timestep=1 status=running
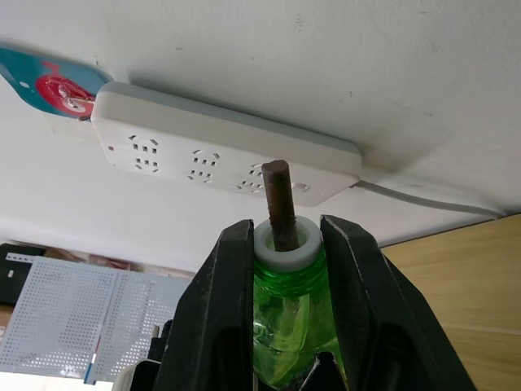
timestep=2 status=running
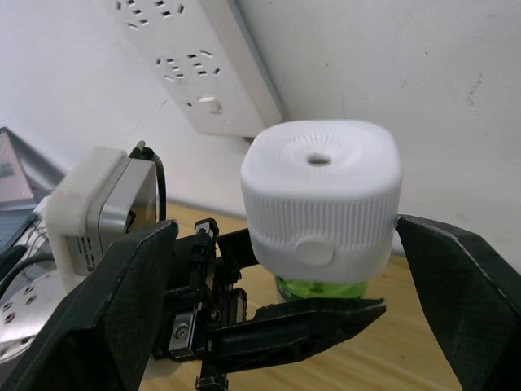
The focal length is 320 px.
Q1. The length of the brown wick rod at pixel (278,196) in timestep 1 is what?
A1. I'd guess 1.0 inches.

